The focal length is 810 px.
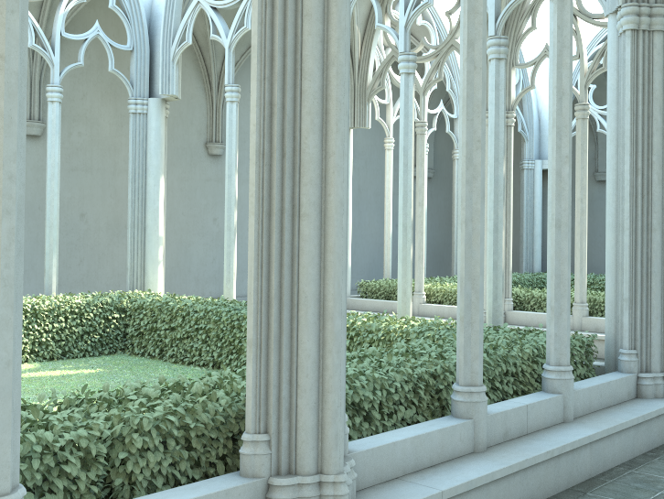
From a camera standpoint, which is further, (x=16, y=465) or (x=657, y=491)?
(x=657, y=491)

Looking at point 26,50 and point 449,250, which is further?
point 449,250

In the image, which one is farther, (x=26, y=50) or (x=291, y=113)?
(x=291, y=113)

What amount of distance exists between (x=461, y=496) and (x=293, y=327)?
5.36 ft

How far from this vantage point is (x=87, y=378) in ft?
32.8

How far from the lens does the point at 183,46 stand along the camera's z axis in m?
12.8

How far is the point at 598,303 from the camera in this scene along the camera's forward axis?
13.3 metres

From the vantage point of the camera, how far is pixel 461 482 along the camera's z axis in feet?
16.0

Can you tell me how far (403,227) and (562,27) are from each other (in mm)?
3745

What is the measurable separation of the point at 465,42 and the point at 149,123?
874cm

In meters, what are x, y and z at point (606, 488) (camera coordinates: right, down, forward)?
(2.02, 1.76, 5.95)

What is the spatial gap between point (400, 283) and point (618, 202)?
9.62 ft

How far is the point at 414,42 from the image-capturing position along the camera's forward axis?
20.2 m

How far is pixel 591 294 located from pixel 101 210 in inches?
407

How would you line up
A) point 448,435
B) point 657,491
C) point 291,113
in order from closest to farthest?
point 291,113, point 448,435, point 657,491

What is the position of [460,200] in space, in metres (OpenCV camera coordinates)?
(0.91, -0.34, 5.68)

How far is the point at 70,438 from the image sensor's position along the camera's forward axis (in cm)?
389

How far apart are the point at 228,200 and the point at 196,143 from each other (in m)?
7.76

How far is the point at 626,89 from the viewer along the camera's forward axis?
24.7 feet

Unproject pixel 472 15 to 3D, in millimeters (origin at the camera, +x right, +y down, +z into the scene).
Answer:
(979, -1633, 5579)

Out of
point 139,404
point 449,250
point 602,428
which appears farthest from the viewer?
point 449,250

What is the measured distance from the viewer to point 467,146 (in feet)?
18.3

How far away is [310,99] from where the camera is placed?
422 centimetres
